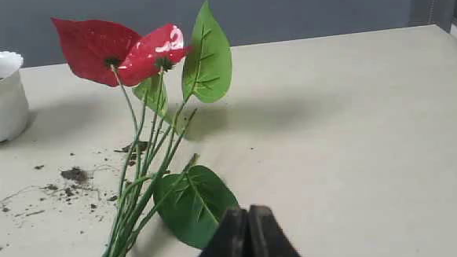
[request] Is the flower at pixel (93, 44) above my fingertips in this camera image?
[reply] yes
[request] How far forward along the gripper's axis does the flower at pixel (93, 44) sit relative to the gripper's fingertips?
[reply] 34.6 centimetres
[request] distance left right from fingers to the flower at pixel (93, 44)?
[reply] left by 17.3 centimetres
